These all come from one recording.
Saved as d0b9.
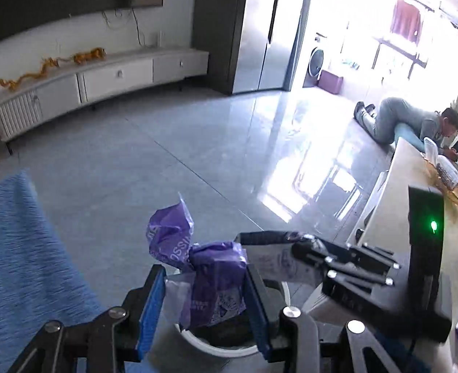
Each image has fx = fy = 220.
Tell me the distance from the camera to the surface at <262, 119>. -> Roughly 1.69 meters.
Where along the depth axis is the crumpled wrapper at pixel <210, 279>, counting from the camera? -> Roughly 0.12 meters.
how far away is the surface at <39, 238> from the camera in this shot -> Roughly 0.19 meters.
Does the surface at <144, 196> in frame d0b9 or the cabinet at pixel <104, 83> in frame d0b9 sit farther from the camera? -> The cabinet at pixel <104, 83> in frame d0b9.
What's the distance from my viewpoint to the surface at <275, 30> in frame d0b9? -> Roughly 1.75 meters.
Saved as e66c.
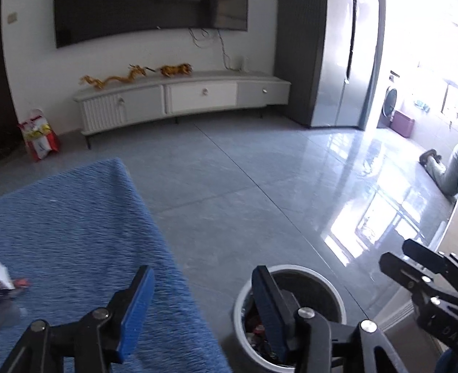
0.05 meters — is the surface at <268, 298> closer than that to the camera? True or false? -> False.
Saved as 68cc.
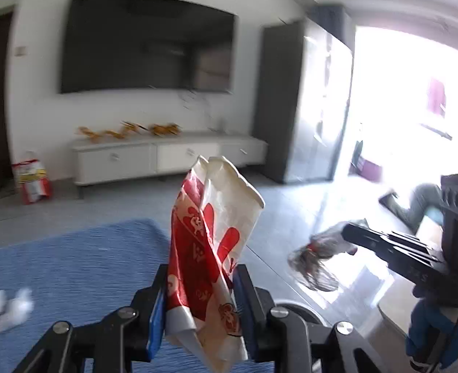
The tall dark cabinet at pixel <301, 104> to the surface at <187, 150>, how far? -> Roughly 1.14 meters.
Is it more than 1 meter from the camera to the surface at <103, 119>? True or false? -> True.
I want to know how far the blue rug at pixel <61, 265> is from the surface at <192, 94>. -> Roughly 1.93 meters.
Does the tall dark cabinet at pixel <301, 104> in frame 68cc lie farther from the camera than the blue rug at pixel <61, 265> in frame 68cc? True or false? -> True.
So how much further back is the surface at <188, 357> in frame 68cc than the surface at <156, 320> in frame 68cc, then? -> Roughly 0.15 meters.
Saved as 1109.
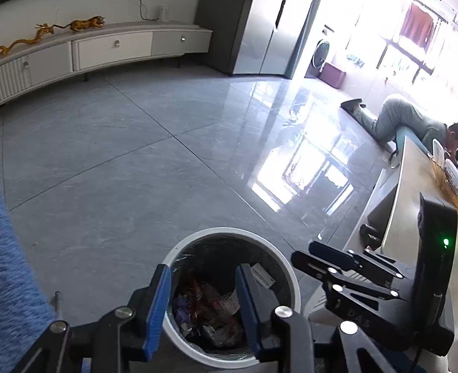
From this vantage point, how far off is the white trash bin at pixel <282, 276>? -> Roughly 0.38 meters.
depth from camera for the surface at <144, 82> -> Roughly 1.38 meters.
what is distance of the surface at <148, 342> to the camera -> Roughly 0.06 meters.
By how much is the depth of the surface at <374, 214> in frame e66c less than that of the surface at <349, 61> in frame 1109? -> 1.73 meters.
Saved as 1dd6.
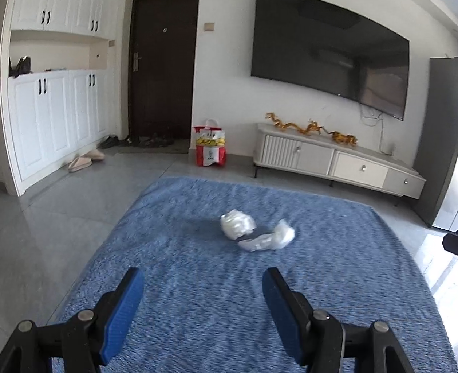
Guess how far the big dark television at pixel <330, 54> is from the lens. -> Roughly 1.54 meters.
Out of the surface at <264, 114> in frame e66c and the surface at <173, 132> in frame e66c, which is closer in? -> The surface at <173, 132> in frame e66c.
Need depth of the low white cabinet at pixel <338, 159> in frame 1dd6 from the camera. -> Roughly 1.70 meters.
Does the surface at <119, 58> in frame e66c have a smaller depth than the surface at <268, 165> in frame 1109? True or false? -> False.
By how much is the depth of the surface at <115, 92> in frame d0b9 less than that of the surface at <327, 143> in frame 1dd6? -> 0.27 meters.
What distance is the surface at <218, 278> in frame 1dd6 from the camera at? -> Roughly 0.28 meters.
